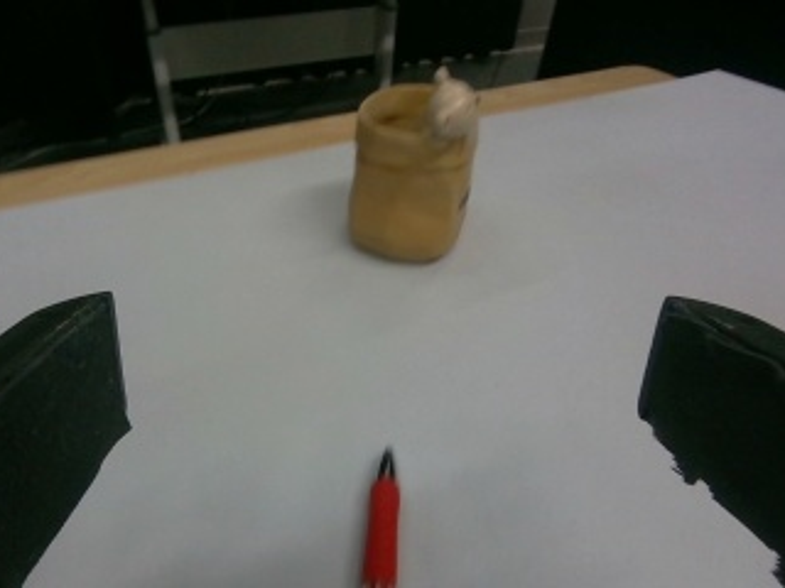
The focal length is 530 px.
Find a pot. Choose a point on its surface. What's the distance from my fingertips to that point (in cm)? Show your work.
Where the fingertips would meet: at (376, 329), depth ≈ 11.4 cm
Pot: at (413, 172), depth ≈ 28.4 cm
Forward = object depth - fingertip depth = 28.4 - 11.4 = 17.0 cm
Right of the fingertips ≈ 3.4 cm
Down from the fingertips ≈ -7.3 cm
Straight-line distance = √(forward² + right² + down²) = √(17.0² + 3.4² + (-7.3)²) = 18.8 cm
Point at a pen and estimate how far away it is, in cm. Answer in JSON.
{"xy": [381, 525], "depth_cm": 18.7}
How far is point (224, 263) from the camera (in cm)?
31.7
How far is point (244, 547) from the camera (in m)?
0.19
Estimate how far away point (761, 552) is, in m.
0.19
